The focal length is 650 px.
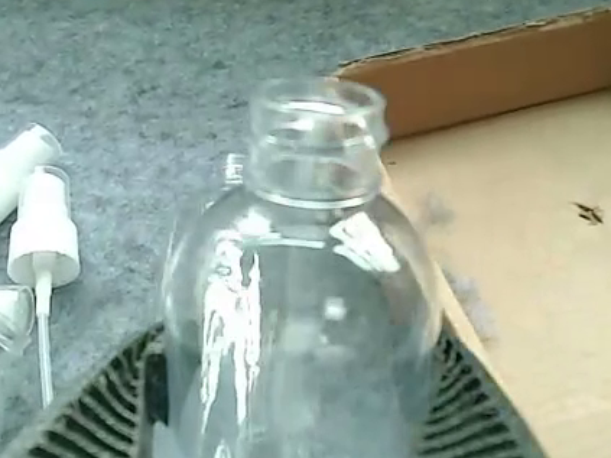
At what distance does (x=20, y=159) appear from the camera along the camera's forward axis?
23.8 cm

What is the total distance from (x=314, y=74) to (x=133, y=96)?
0.080 metres

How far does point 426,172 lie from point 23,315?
0.152 metres

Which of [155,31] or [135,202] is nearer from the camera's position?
[135,202]

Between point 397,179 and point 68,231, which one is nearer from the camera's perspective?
point 68,231

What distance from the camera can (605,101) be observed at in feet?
0.893

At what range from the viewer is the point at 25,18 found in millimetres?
315

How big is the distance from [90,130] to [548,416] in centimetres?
20.1

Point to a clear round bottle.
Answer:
(295, 296)

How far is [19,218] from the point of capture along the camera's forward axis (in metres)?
0.223

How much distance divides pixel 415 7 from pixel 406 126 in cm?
9.0

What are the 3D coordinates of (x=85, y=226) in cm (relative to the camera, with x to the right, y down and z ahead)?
(-8.1, -0.1, 23.9)

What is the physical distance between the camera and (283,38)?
30.3cm

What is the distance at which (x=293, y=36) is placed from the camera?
0.304 m

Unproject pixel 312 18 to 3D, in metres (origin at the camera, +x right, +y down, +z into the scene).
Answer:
(0.003, -0.102, 0.312)

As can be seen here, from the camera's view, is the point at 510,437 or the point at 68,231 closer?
the point at 510,437

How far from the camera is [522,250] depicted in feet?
0.750

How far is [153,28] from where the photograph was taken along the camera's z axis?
12.16 inches

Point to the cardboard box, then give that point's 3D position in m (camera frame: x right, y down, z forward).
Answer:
[556,296], at (0.082, 0.022, 0.218)
